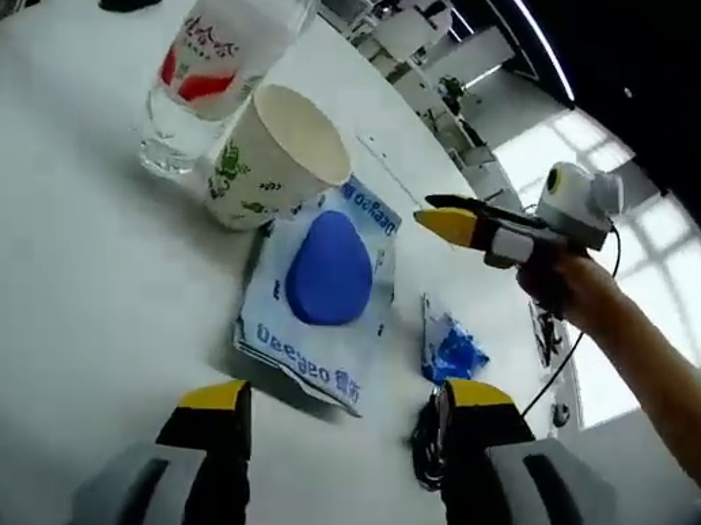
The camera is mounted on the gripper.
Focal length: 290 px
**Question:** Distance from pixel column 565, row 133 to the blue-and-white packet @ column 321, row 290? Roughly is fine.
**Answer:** 495 cm.

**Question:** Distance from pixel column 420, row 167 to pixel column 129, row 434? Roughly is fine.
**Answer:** 63 cm.

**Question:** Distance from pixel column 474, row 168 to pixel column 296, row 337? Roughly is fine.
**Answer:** 350 cm.

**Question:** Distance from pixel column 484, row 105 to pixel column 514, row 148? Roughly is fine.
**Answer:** 185 cm.

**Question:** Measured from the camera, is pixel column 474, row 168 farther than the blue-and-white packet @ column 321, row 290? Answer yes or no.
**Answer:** Yes.

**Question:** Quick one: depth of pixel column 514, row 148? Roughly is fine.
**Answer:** 391 cm.

